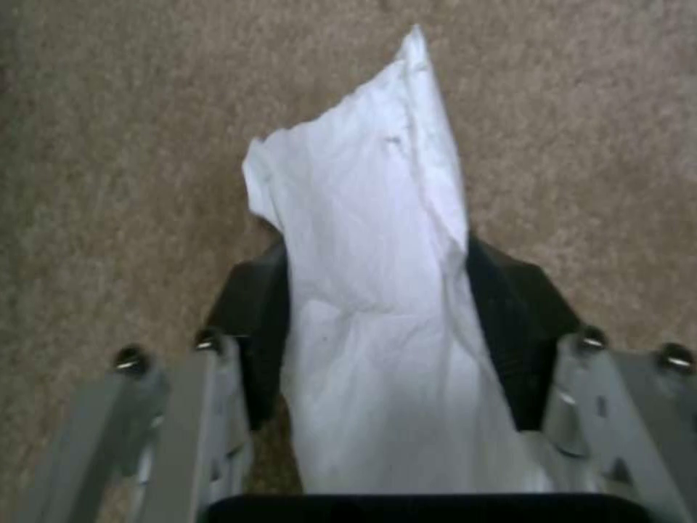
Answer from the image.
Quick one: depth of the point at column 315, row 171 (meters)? 0.141 m
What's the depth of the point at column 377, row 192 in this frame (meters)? 0.135 m
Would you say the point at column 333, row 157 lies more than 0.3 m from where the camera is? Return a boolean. false
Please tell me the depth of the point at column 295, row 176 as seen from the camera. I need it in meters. 0.140 m
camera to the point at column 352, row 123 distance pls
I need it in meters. 0.145 m
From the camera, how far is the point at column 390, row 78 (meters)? 0.148 m
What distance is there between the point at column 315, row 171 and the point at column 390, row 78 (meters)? 0.044 m
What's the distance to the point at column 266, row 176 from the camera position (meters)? 0.142 m
